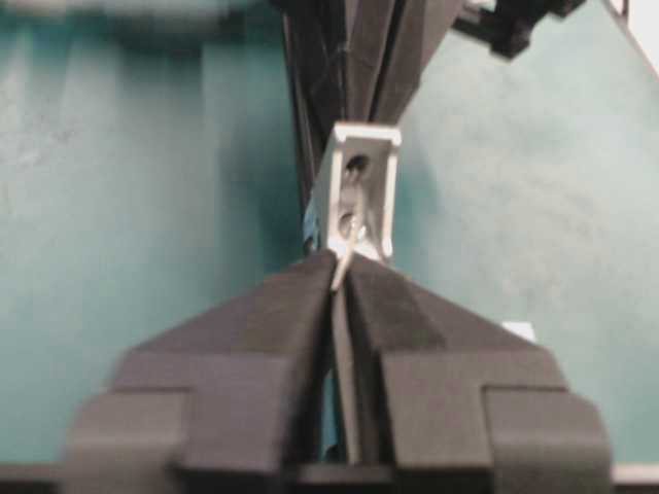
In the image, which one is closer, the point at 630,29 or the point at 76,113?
the point at 76,113

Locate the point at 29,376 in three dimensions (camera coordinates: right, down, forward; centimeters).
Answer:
(-4.0, 1.9, 9.0)

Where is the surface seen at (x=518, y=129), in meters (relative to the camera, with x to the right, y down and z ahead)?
(0.090, -0.051, 0.297)

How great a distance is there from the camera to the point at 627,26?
37.5 centimetres

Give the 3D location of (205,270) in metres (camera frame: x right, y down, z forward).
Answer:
(-0.037, 0.009, 0.215)

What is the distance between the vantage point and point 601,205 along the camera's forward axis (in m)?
0.277

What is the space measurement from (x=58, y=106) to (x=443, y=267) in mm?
155

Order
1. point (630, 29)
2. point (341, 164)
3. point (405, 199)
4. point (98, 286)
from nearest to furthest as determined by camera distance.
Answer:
point (341, 164) → point (98, 286) → point (405, 199) → point (630, 29)

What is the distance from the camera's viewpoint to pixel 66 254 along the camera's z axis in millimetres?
208

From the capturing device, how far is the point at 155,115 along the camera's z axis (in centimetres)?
25.3

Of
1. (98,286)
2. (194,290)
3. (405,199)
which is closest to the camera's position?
(194,290)

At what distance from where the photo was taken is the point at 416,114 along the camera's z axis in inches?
11.33

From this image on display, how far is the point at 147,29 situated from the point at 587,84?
21.6cm

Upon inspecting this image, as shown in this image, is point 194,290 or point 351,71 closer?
point 194,290

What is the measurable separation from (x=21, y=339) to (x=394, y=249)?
157 mm

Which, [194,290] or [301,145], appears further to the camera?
[301,145]

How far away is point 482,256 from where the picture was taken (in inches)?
9.64

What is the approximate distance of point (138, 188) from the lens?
0.230 m

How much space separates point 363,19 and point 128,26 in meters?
0.142

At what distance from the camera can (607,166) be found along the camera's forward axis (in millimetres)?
293

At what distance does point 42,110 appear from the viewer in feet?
0.797

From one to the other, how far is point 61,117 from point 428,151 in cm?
14.5

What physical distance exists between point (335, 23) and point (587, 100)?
18.6 centimetres
